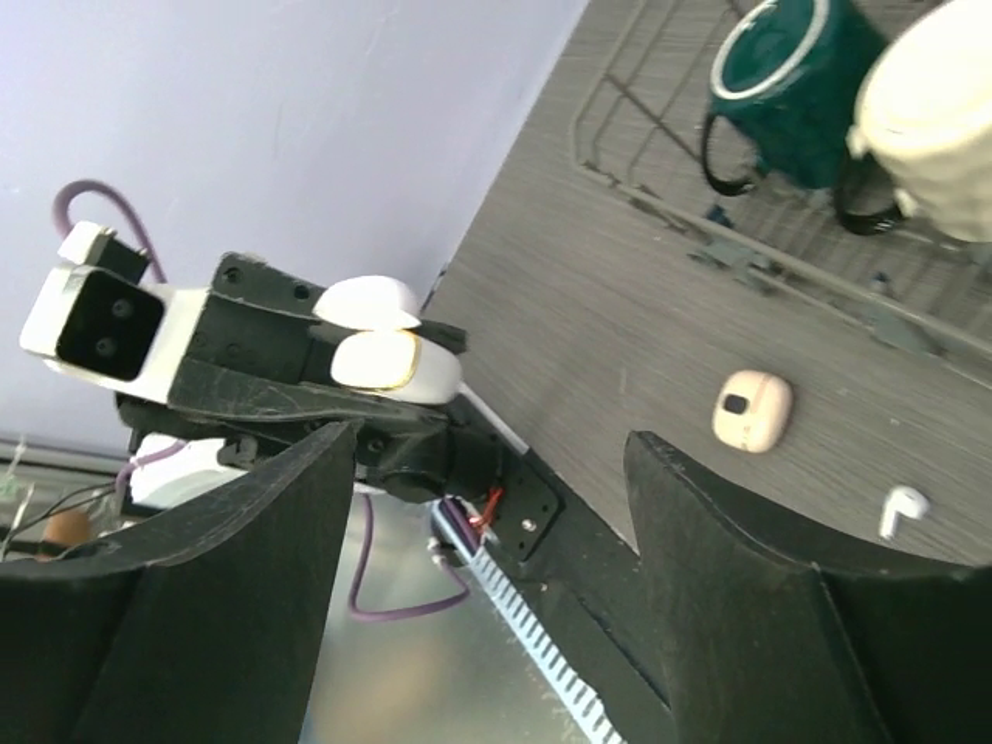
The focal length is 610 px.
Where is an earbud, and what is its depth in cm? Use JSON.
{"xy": [899, 502], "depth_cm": 33.0}
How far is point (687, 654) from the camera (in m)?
0.10
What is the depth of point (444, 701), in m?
0.55
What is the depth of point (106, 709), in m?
0.06
